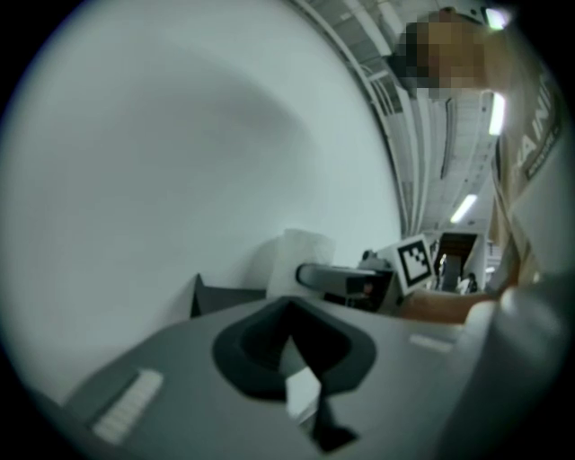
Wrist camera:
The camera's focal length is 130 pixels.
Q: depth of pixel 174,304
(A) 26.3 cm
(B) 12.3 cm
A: (B) 12.3 cm
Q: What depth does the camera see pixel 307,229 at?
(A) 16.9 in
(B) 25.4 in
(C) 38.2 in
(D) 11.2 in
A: (D) 11.2 in
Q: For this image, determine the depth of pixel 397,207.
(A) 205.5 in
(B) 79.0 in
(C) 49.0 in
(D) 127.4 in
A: (B) 79.0 in
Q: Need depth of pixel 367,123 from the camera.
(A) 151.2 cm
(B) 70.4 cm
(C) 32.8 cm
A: (B) 70.4 cm
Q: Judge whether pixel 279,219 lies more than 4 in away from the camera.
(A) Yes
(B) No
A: (A) Yes
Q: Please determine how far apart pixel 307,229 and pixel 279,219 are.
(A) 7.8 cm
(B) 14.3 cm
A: (A) 7.8 cm
